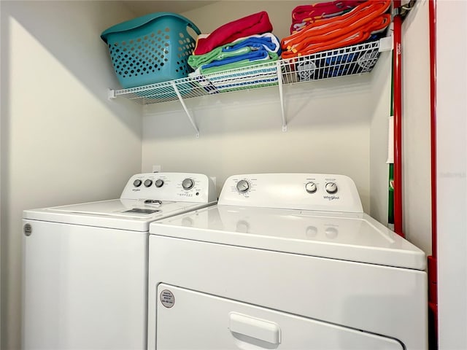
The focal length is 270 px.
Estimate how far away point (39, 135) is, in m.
1.237
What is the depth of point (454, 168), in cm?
62.2
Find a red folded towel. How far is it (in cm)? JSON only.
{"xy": [234, 31], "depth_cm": 128.2}
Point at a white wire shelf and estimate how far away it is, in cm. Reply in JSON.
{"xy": [262, 75], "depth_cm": 136.1}
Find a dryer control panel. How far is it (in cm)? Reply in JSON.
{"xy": [292, 191], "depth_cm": 123.5}
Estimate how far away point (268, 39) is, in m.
1.242
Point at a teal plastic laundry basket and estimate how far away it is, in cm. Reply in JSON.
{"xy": [151, 48], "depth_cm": 141.7}
